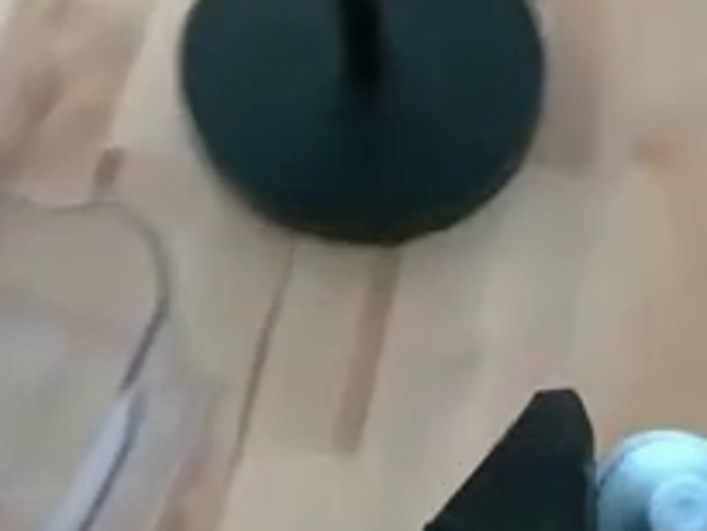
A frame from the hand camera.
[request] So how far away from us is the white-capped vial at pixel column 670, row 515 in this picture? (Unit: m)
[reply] 0.087 m
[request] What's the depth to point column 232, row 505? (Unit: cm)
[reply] 42.9 cm
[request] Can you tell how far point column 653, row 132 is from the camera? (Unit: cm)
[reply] 47.8 cm
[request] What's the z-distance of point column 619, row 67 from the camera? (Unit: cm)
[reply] 49.2 cm
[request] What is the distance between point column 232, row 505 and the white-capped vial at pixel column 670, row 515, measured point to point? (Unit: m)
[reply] 0.355 m
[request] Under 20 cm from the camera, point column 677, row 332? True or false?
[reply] false
